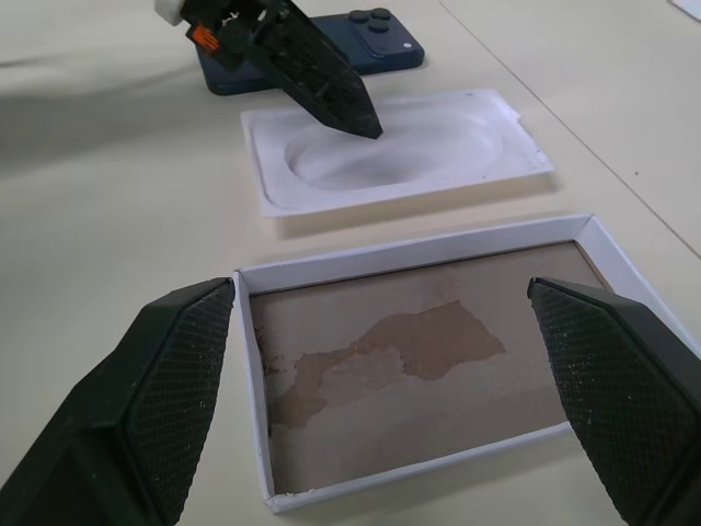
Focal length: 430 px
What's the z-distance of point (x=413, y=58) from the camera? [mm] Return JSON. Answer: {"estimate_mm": 324}
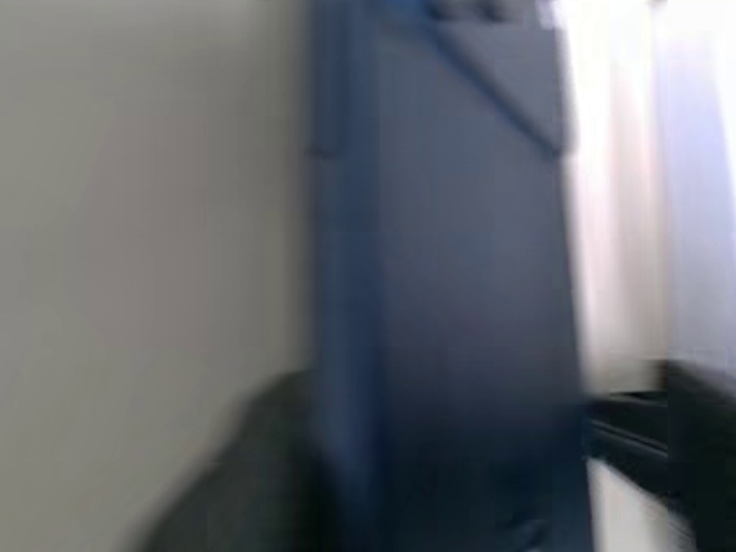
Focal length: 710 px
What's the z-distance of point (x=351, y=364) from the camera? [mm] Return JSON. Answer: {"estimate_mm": 78}
